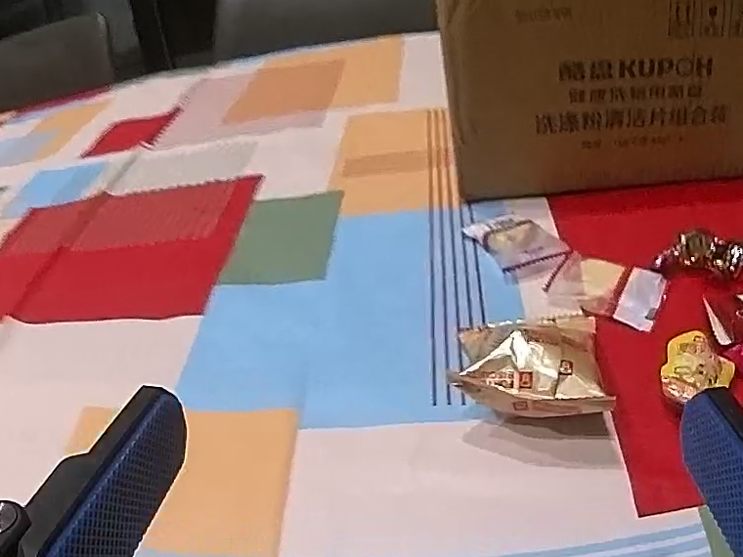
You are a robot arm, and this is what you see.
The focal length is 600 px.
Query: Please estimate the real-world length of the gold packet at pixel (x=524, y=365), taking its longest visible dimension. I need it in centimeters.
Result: 6.1
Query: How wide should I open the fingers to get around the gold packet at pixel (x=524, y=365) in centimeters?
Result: 4.0
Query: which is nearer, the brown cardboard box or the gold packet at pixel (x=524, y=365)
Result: gold packet
